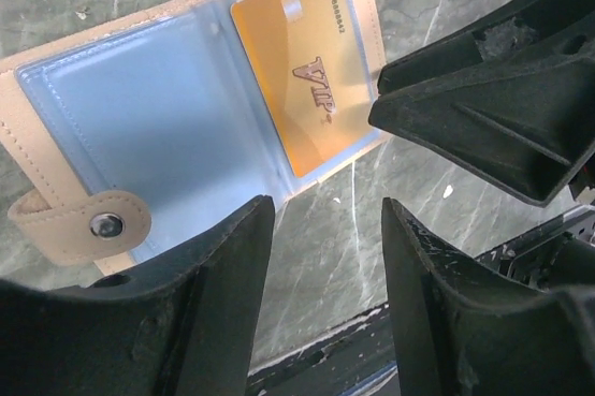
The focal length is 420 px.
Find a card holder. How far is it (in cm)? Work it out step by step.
Location: (228, 100)
Edges: (70, 167), (380, 45)
Size in the image = sqrt((380 - 70)**2 + (167 - 45)**2) = 333 px
Real size ~ 14.8 cm
Distance from the camera = focal length * real size / size in the image = 420 * 14.8 / 333 = 18.7 cm
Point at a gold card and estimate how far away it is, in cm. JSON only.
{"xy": [294, 26], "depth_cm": 18.0}
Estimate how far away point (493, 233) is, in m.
0.37
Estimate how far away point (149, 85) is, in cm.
15.1
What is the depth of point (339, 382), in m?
0.29
